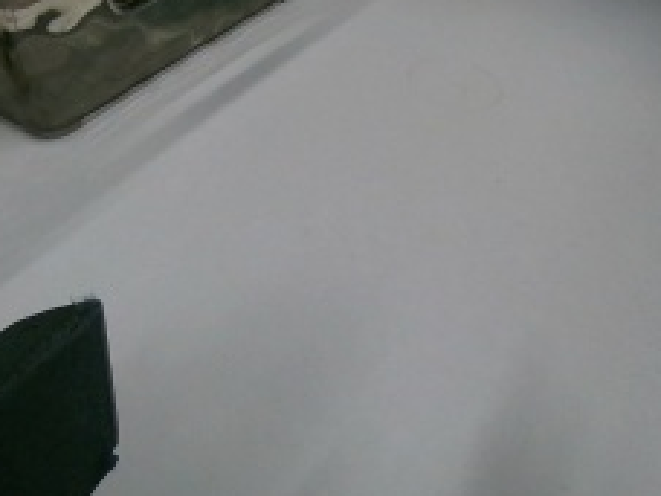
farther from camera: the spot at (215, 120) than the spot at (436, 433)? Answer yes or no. Yes
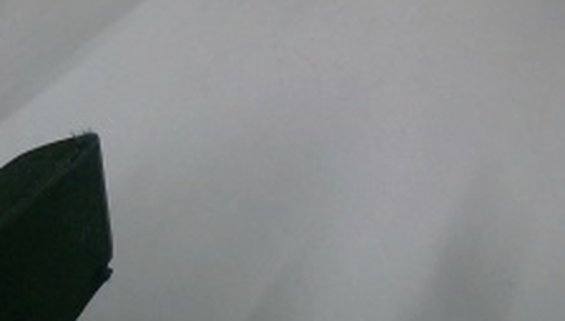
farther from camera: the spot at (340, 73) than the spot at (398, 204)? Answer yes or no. Yes
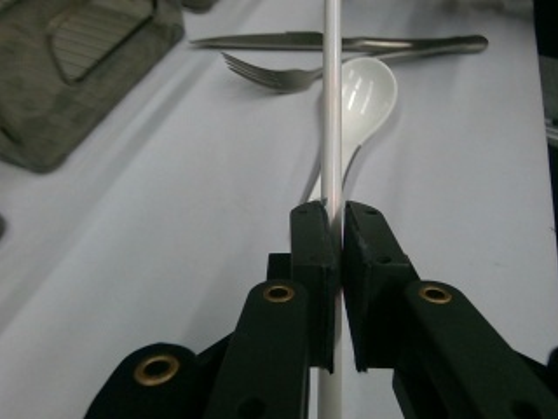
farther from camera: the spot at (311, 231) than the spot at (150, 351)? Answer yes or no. Yes
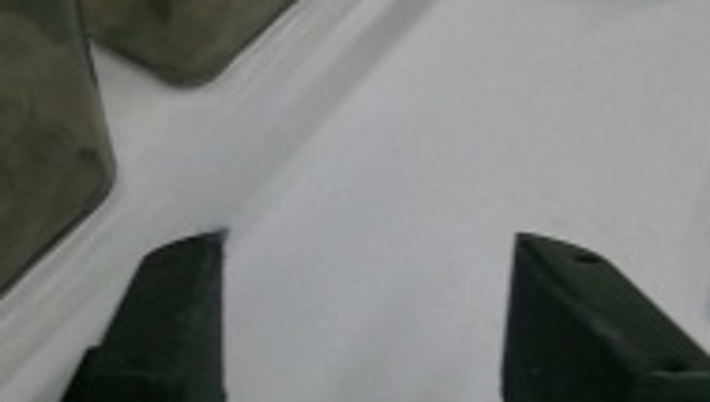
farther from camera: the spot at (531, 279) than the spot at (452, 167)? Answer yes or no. No
